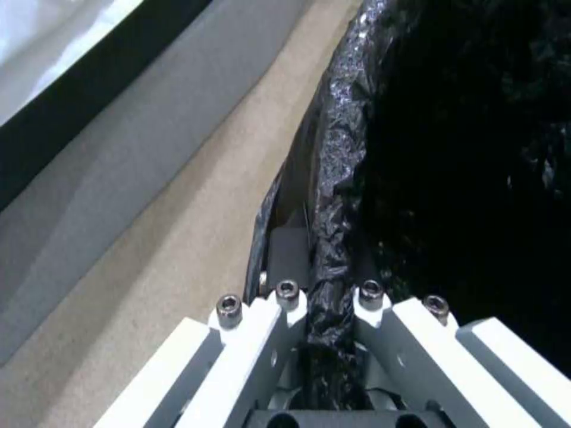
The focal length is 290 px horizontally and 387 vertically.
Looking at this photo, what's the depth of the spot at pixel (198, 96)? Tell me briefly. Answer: Roughly 615 millimeters from the viewpoint.
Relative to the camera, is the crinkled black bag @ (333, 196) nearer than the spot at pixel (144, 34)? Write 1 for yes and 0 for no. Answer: 1
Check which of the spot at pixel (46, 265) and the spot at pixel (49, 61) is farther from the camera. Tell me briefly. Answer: Probably the spot at pixel (46, 265).
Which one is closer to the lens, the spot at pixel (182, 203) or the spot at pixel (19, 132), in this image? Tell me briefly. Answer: I'd say the spot at pixel (19, 132).
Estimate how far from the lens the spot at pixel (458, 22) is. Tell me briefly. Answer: Depth: 151 millimeters.
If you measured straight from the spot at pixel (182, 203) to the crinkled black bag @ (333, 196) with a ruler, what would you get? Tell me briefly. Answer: 539 millimeters
